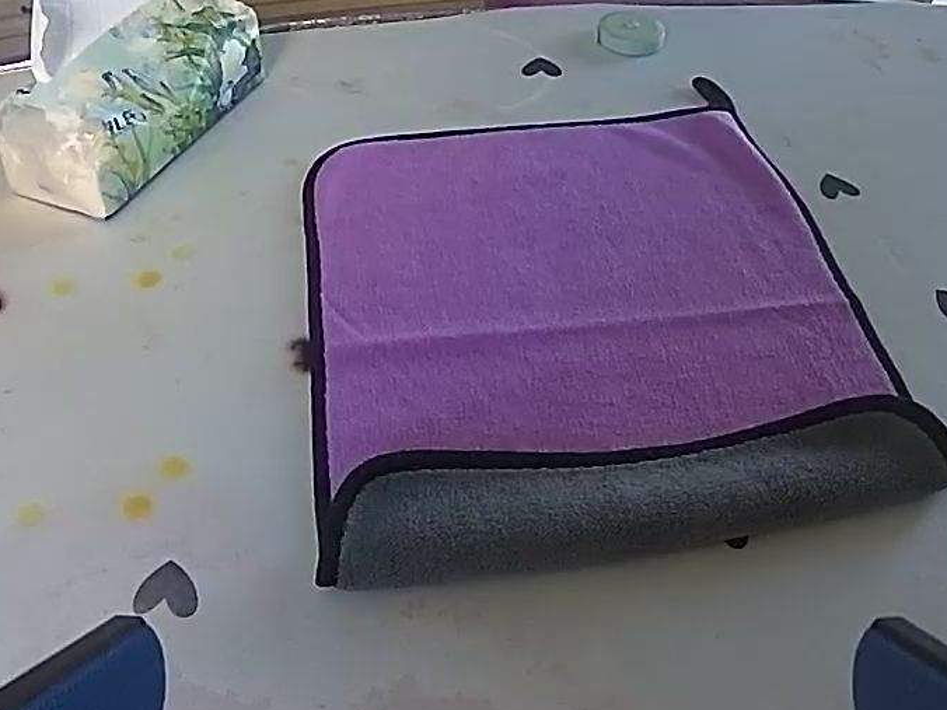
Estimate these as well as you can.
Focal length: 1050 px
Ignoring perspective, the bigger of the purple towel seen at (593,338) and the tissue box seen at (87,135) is the purple towel.
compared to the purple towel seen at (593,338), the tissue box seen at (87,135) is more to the left in this shot.
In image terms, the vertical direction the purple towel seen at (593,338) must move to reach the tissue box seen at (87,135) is up.
